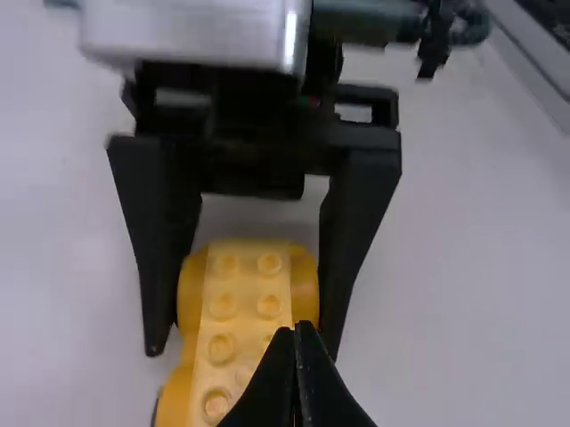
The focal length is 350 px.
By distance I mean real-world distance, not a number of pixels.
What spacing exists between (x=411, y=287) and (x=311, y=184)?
8.5 cm

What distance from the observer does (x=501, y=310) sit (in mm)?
175

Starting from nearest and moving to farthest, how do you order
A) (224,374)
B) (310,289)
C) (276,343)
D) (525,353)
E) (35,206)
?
(276,343)
(224,374)
(310,289)
(525,353)
(35,206)

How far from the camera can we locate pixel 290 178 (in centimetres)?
15.6

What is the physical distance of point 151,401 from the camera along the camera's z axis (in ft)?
0.446

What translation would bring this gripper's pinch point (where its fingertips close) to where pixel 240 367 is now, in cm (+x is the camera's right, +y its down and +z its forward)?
(-1.7, 1.4, 1.6)

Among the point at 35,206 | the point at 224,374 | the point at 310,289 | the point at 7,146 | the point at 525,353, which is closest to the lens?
the point at 224,374

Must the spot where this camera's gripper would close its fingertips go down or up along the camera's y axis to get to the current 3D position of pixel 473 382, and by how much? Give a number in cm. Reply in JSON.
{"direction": "down", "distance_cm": 3.9}

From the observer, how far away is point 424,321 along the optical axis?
0.549 ft

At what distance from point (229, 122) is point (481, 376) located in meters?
0.152

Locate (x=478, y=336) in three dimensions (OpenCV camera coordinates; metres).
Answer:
(0.089, 0.057, 0.165)

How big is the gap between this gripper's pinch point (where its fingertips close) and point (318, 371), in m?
0.030

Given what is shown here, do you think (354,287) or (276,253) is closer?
(276,253)

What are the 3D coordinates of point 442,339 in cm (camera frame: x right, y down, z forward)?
(7.0, 5.8, 16.2)

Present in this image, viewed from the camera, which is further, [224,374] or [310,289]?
[310,289]

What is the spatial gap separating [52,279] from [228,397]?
0.375 ft

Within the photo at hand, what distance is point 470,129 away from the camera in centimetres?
26.9

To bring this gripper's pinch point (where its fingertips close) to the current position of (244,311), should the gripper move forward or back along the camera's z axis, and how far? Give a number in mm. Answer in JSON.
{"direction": "forward", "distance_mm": 27}

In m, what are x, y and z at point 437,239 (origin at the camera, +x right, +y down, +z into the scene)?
(0.083, 0.013, 0.199)

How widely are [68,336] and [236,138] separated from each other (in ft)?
0.377

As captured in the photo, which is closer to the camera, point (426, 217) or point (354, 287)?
point (354, 287)

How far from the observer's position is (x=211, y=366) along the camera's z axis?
110 millimetres

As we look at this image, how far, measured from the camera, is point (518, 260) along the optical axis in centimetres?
19.5

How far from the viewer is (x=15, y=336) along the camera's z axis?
5.77 inches

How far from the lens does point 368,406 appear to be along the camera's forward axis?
0.465 ft

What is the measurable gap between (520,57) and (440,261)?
26.3cm

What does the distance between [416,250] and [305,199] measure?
0.228ft
